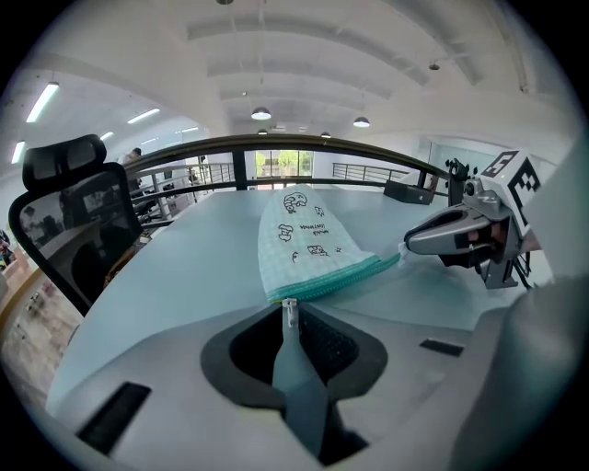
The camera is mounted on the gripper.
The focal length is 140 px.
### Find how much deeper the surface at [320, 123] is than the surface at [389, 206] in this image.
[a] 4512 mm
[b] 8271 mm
a

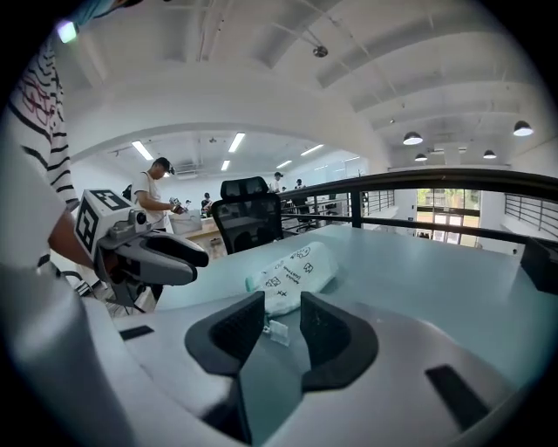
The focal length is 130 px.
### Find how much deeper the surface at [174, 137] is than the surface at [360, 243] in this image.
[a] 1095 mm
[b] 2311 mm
b

